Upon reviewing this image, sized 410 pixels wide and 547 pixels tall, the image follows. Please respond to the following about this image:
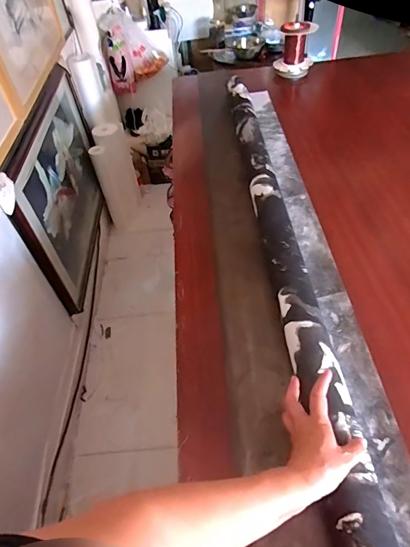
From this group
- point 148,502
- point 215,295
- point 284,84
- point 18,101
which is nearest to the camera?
point 148,502

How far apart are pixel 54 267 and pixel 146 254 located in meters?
1.003

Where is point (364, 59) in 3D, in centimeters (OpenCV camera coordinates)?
(75.6, -101.5, 173.0)

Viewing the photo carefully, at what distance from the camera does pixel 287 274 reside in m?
0.694

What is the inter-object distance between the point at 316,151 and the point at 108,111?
129.3 cm

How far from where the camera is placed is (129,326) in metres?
1.973

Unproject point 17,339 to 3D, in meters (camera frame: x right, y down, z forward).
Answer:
(-0.551, 0.195, 1.072)

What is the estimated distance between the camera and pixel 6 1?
114.8cm

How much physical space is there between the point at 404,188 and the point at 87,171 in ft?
4.976

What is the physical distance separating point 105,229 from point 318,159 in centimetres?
135.3

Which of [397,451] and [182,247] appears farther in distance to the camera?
[182,247]

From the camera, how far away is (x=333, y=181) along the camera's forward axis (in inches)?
41.02

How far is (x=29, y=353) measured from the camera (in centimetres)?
113.4

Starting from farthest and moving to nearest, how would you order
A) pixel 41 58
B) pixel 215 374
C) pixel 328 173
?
pixel 41 58 → pixel 328 173 → pixel 215 374

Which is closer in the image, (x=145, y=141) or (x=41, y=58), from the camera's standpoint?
(x=41, y=58)

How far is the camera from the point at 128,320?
2011 mm

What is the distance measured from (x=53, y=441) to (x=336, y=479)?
3.529 feet

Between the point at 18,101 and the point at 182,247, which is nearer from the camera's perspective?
the point at 182,247

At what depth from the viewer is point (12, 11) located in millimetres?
1207

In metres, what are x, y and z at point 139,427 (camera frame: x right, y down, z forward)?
(-0.278, 0.655, 1.555)

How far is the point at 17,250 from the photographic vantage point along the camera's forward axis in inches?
43.67

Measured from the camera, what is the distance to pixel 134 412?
1.550m

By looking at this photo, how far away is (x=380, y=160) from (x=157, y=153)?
156.0cm
